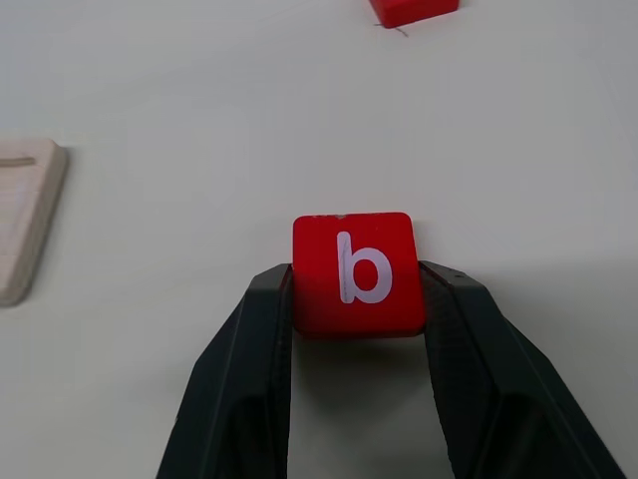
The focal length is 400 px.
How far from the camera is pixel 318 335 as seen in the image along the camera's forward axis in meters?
0.09

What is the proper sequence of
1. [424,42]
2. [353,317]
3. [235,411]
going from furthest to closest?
[424,42], [353,317], [235,411]

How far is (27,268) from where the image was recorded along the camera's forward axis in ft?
0.39

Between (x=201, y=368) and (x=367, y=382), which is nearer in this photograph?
(x=201, y=368)

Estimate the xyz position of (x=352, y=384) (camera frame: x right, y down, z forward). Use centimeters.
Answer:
(1.0, 3.7, 9.8)

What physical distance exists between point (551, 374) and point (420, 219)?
0.06 meters

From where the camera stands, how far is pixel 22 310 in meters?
0.12

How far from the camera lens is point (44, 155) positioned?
13.2cm

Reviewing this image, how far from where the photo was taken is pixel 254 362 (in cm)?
6.3

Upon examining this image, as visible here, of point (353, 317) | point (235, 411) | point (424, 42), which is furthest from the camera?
point (424, 42)

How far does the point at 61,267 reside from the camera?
121mm

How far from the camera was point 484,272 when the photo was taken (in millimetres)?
107

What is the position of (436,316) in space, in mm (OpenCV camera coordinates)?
(26, 16, 83)

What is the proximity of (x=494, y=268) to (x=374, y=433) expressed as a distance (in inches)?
2.12

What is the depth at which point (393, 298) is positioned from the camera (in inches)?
3.56

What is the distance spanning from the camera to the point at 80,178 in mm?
137

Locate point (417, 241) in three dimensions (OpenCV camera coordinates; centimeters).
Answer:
(2.9, 0.1, 11.3)

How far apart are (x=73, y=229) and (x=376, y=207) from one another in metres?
0.10

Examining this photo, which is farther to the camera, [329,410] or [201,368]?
[329,410]

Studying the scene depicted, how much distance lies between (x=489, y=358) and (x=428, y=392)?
0.04 m

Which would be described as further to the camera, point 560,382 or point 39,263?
point 39,263

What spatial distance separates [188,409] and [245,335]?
0.01 meters
